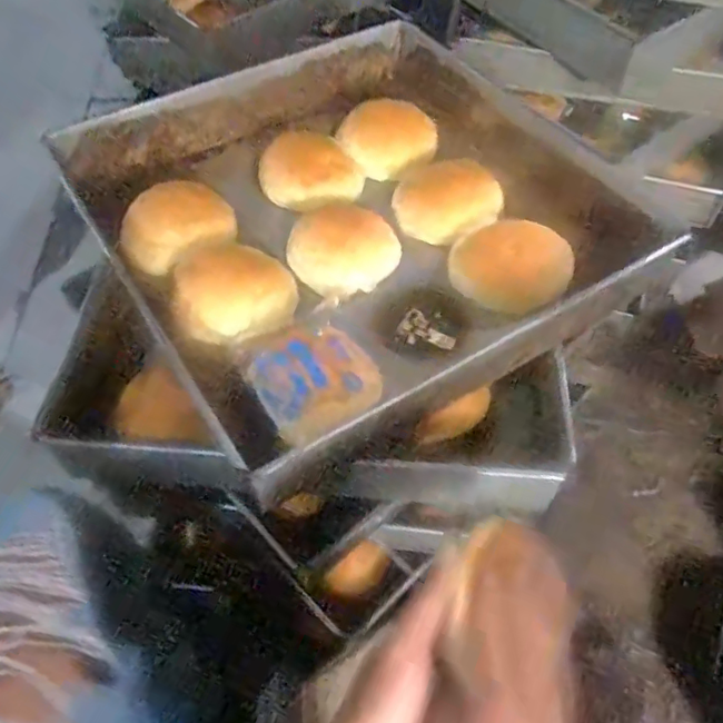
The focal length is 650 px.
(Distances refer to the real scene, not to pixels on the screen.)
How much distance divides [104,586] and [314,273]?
298 mm

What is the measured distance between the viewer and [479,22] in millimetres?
816

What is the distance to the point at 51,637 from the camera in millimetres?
413

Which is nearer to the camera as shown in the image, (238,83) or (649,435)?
(238,83)

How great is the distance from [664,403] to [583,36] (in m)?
0.601

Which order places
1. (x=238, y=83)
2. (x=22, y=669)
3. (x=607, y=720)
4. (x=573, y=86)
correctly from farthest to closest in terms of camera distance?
1. (x=573, y=86)
2. (x=607, y=720)
3. (x=238, y=83)
4. (x=22, y=669)

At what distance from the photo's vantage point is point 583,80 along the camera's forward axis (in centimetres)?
85.1

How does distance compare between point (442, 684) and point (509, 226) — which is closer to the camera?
point (442, 684)

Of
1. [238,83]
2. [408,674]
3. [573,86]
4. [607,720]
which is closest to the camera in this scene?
[408,674]

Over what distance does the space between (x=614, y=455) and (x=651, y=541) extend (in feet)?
0.458

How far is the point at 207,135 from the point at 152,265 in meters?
0.183

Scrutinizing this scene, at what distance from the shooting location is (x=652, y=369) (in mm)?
1204

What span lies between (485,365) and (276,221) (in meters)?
0.315

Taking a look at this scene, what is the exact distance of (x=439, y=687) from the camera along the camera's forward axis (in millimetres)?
304

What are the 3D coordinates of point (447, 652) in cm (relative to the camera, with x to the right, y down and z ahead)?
(4.1, 13.8, 31.0)

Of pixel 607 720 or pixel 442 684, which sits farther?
pixel 607 720

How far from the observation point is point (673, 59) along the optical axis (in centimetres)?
79.1

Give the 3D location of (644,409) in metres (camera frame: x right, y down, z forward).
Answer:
(0.470, 0.080, 1.083)

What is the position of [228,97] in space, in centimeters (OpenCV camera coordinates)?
(-13.5, -26.9, 66.5)

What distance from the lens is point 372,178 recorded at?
678mm

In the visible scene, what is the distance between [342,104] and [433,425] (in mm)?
405

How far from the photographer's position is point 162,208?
1.909ft

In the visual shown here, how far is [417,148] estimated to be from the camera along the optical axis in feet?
2.224
